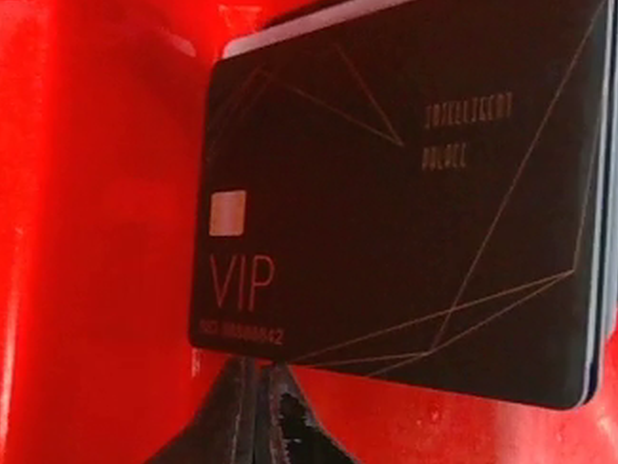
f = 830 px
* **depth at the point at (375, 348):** 12 cm
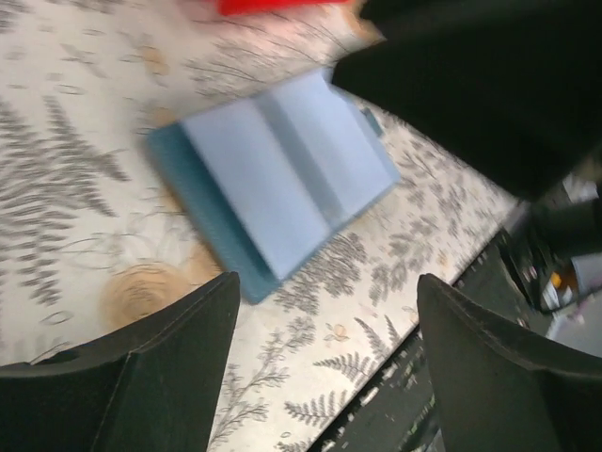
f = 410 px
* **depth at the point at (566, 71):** 10 cm
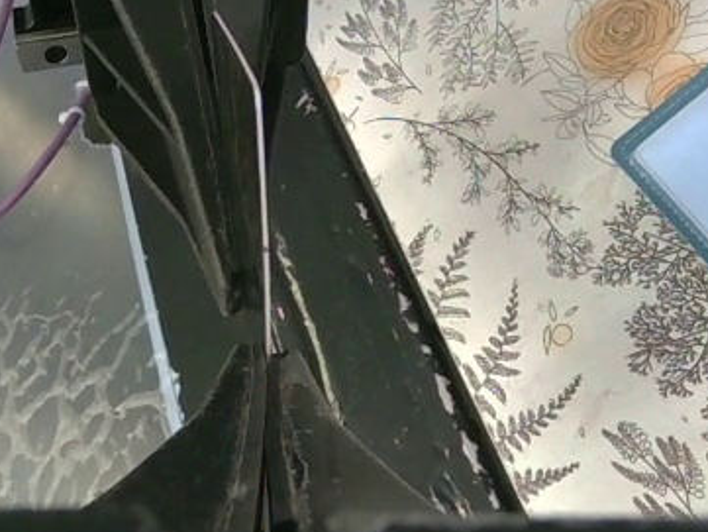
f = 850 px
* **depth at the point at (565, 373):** 29 cm
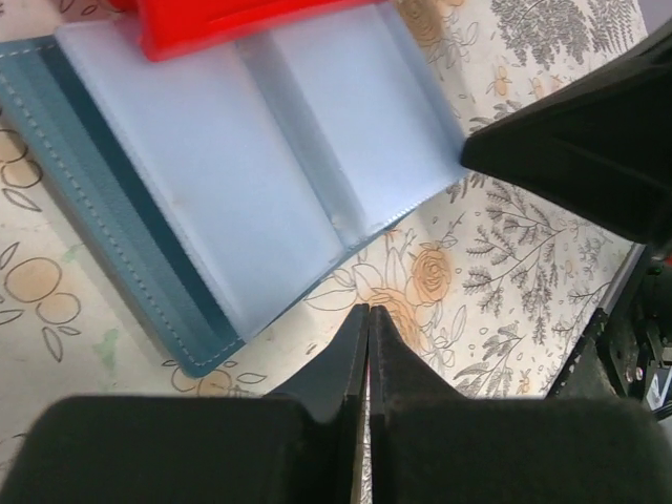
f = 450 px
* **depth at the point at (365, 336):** 11 cm
